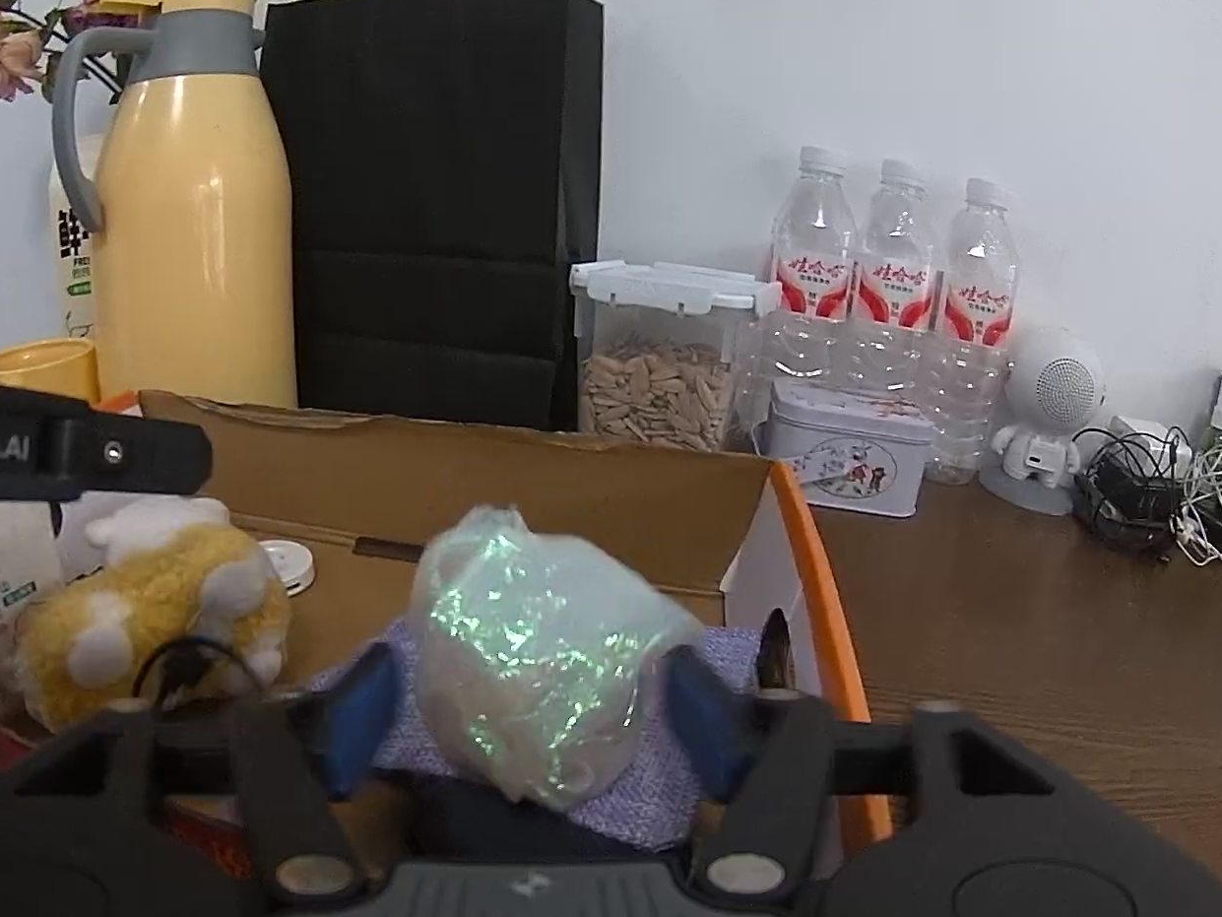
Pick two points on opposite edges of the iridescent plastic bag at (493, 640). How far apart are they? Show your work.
Physical size ≈ 4.7 cm
Edge pixels: (413, 596), (640, 720)
Size in pixels = √((640 − 413)² + (720 − 596)²) = 259 px
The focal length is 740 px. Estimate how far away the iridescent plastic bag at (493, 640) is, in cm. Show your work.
Depth = focal length × physical size ÷ size in pixels = 740 × 4.7 ÷ 259 = 13.4 cm
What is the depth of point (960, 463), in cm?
47.5
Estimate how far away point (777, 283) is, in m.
0.463
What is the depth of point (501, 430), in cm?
31.9
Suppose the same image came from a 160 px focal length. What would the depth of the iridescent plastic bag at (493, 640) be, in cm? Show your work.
Depth = focal length × physical size ÷ size in pixels = 160 × 4.7 ÷ 259 = 2.9 cm
